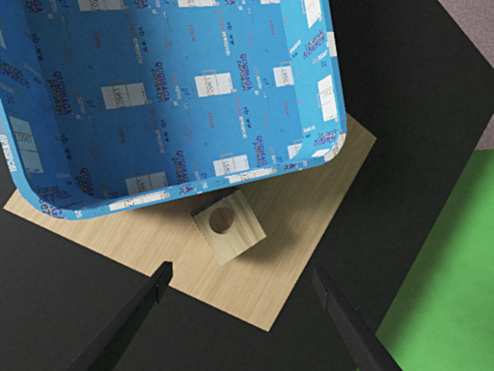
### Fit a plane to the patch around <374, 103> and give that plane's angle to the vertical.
about 90°

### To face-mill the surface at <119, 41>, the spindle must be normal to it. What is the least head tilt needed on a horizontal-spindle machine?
about 90°

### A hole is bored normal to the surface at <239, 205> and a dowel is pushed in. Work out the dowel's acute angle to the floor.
about 90°

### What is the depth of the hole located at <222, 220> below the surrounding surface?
about 1.3 cm

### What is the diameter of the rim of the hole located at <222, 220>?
about 3.1 cm

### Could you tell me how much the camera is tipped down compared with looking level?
about 74°

